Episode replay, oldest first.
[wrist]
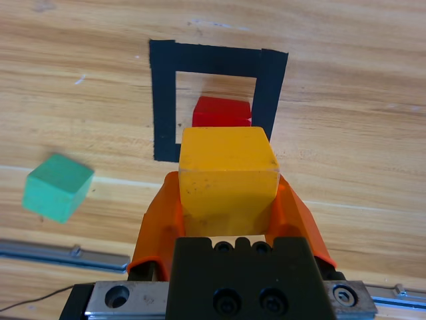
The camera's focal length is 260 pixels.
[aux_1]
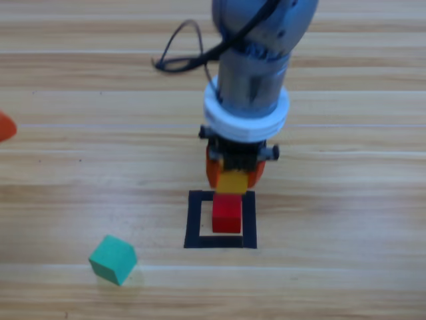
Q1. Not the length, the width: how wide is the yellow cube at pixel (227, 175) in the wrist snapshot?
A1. 43 mm

